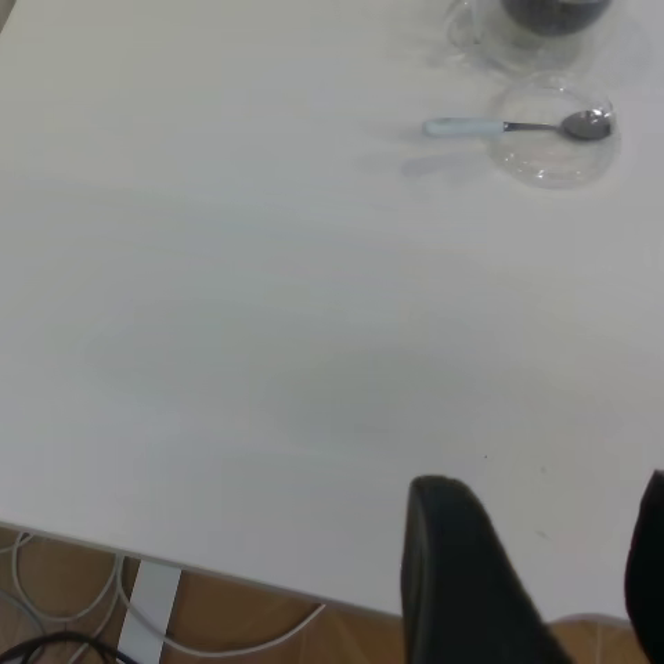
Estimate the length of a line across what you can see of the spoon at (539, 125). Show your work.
Actual span ~ 12.6 cm
Endpoints: (423, 125), (612, 125)
Apparent span = 612 - 423 = 189 px
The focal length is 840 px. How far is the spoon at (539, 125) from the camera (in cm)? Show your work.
Depth = focal length * actual span / apparent span = 840 * 12.6 / 189 = 56.0 cm
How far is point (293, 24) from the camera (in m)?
0.627
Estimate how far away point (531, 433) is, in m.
0.489
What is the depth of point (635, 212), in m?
0.549
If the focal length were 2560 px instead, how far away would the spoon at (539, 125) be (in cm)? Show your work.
Depth = focal length * actual span / apparent span = 2560 * 12.6 / 189 = 170.7 cm
